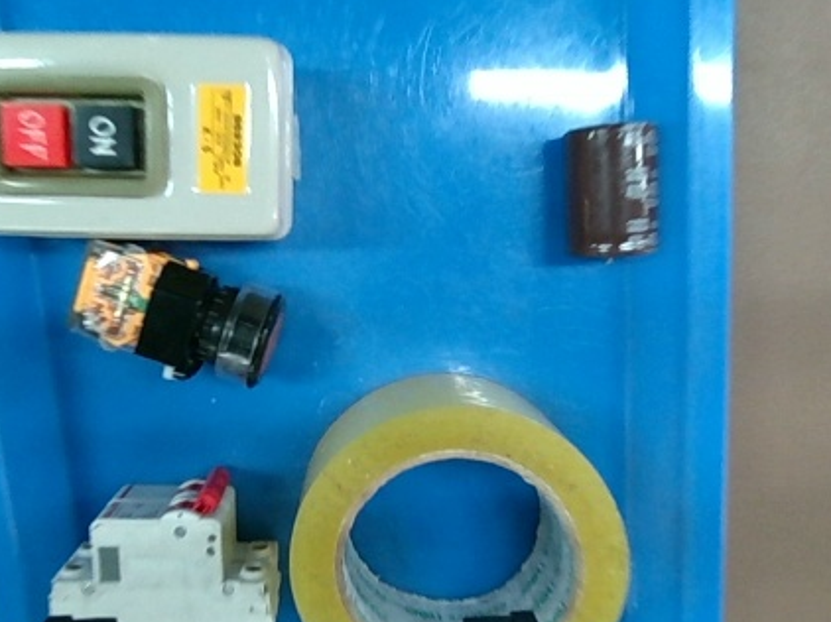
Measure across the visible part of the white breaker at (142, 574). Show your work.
Actual span ≈ 7.7 cm
Endpoints: (66, 563), (278, 596)
Span in pixels = √((278 − 66)² + (596 − 563)²) = 215 px
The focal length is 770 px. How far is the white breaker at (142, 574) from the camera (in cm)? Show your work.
Depth = focal length × actual span / span in pixels = 770 × 7.7 / 215 = 27.6 cm
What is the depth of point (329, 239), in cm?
27.7
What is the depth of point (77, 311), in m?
0.253
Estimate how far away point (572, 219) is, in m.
0.259
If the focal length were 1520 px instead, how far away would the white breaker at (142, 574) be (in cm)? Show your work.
Depth = focal length × actual span / span in pixels = 1520 × 7.7 / 215 = 54.4 cm
